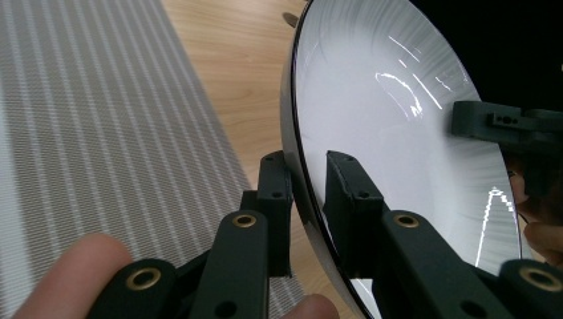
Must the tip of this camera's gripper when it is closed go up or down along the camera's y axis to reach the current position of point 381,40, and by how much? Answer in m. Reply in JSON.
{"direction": "up", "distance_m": 0.081}

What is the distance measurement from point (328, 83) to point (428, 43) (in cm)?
9.7

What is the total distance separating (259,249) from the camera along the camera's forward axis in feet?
0.20

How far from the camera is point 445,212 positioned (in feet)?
0.58

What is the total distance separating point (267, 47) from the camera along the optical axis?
402 millimetres

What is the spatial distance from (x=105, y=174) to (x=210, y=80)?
15.0 centimetres

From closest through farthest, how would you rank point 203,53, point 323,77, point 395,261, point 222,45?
1. point 395,261
2. point 323,77
3. point 203,53
4. point 222,45

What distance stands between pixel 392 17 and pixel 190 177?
182mm

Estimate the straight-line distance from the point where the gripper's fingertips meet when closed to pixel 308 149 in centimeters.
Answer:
1.4

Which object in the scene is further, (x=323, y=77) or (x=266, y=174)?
(x=323, y=77)

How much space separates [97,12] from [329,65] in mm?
260

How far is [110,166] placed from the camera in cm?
20.3

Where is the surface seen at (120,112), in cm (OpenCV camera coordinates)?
(-13.0, -3.8, 23.1)

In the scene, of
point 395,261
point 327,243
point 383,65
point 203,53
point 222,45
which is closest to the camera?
point 395,261

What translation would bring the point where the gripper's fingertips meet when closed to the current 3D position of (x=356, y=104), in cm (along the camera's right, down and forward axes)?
(3.3, -3.9, 5.0)

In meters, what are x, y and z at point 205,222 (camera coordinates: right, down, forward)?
(-0.057, 0.047, 0.215)

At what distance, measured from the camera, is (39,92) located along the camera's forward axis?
0.681 ft

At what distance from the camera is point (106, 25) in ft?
0.91

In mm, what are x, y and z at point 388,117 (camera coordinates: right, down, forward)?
(65, -26, 175)

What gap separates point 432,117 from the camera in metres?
0.19

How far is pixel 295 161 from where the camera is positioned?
8.9 centimetres

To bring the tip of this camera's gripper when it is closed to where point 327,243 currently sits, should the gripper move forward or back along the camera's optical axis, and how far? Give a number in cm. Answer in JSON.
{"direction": "back", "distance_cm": 3.2}

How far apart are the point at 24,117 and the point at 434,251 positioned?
250 millimetres

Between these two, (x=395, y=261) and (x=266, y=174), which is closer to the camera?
(x=395, y=261)

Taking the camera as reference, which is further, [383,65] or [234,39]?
[234,39]

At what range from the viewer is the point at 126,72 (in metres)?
0.26
